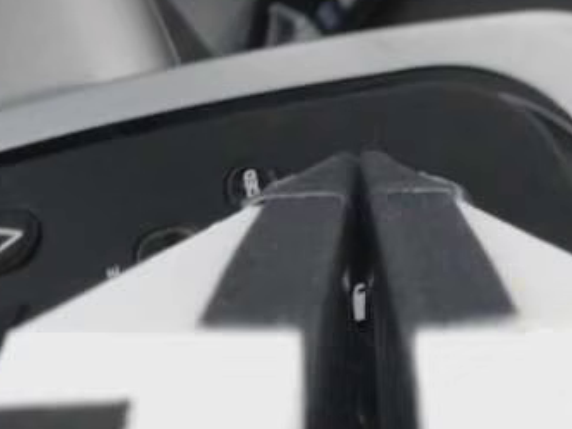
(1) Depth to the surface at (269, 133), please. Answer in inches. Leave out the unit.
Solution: 7.1
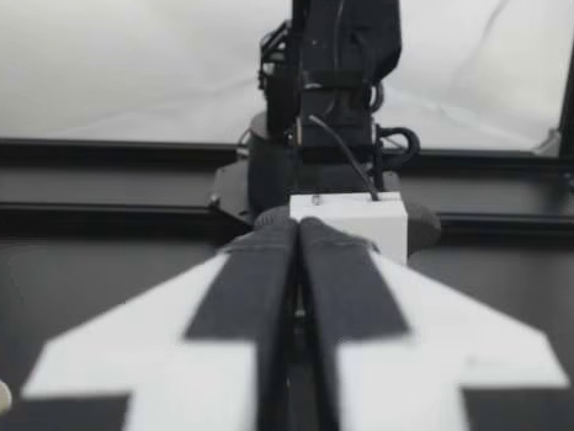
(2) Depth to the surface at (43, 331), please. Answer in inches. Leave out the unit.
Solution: 23.5
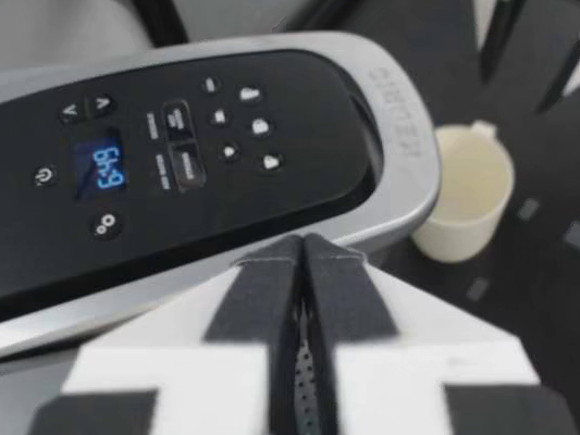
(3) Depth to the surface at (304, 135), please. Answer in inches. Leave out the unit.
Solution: 9.9
